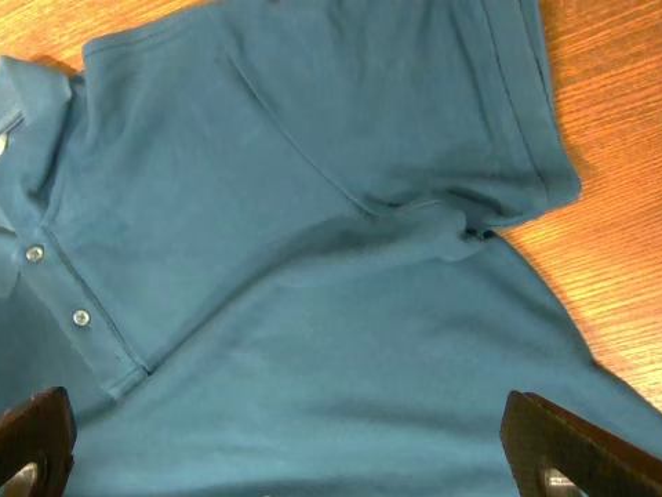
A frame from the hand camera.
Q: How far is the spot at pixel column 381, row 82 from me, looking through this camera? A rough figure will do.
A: 11 inches
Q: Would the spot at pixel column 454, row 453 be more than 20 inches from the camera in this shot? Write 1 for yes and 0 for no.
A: 0
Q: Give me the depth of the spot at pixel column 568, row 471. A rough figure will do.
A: 3 inches
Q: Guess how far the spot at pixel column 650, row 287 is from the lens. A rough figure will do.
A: 11 inches
